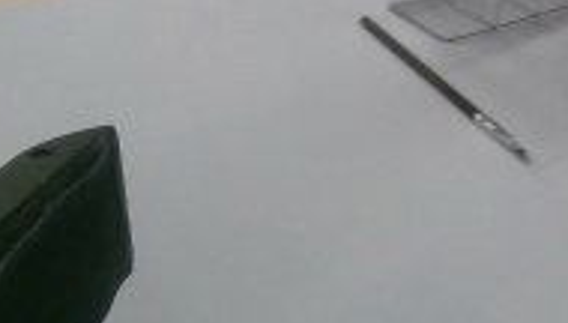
Camera distance of the spot at pixel column 258, row 321? Answer in cm. 22 centimetres
From the viewpoint of this shot, is the spot at pixel column 387, row 133 under 50 centimetres away? (yes/no) Yes
How far away from the viewer does the spot at pixel column 264, row 46 sit? Answer in cm. 36 centimetres
The spot at pixel column 258, row 130 closer than 21 centimetres to the lens? (yes/no) No
Please tell me the depth of the spot at pixel column 165, row 142 as seen from the camera. Answer in cm. 29 centimetres
Compare the depth of the spot at pixel column 288, row 321 and the spot at pixel column 91, row 189; which is closer to the camera? The spot at pixel column 91, row 189
The spot at pixel column 288, row 321 and the spot at pixel column 387, row 133: distance? Answer in cm. 11 centimetres
